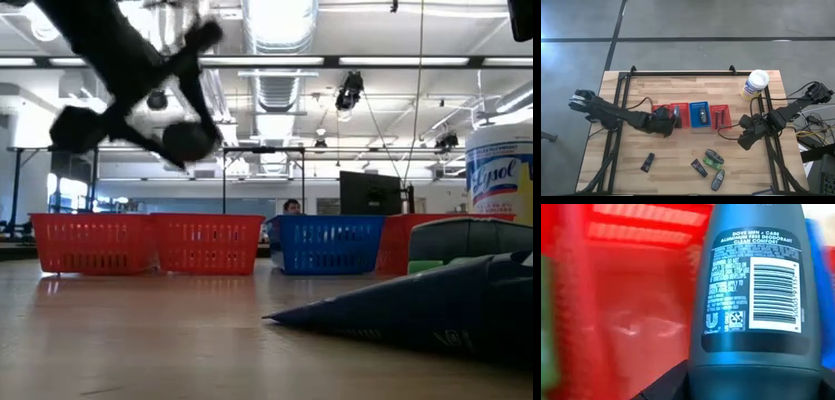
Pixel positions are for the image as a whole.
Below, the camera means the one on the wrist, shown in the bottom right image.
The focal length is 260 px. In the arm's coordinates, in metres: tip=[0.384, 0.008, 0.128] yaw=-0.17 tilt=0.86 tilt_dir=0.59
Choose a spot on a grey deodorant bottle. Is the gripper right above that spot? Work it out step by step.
Grey deodorant bottle: pixel (753, 324)
Where the gripper would land: (625, 376)
Error right in the picture ≈ -0.022 m (measured parallel to the ground, though from here the point appears right of the landing spot)
Error up in the picture ≈ 0.012 m
Picture right, in the arm's axes = (cos(yaw), sin(yaw)) = (cos(-0.17), sin(-0.17)) = (0.986, -0.169)
Picture up, in the arm's axes = (-sin(yaw), cos(yaw)) = (0.169, 0.986)
Move = error right × picture right + error up × picture up = -0.022 × (0.986, -0.169) + 0.012 × (0.169, 0.986) = (-0.020, 0.016) m
New position = tip + move = (0.384, 0.008) + (-0.020, 0.016) = (0.364, 0.024) m
Length of the move = √((-0.020)² + 0.016²) = 0.026 m
Lined up (within 0.02 m)? 0.026 ≥ 0.02, so no
